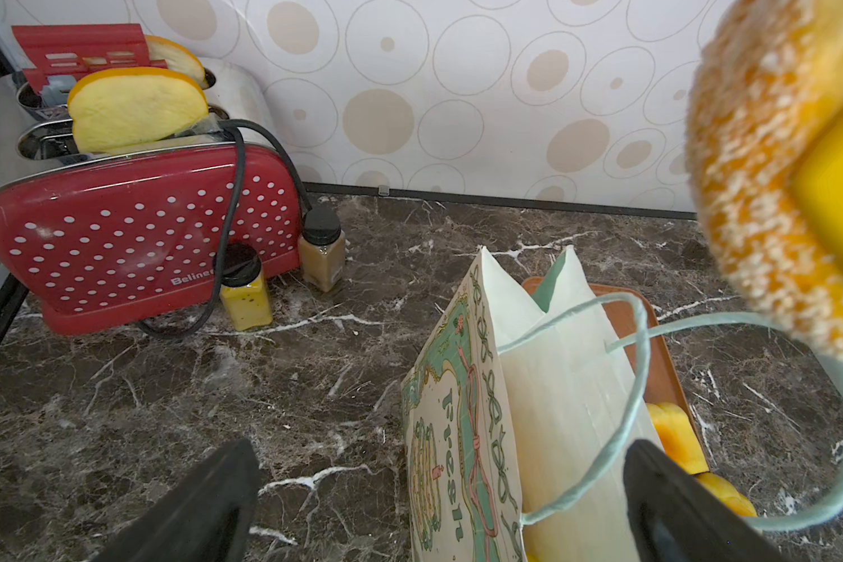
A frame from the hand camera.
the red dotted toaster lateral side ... left
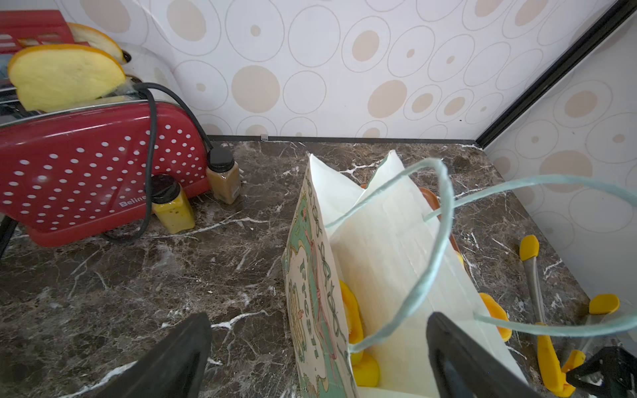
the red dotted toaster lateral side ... left
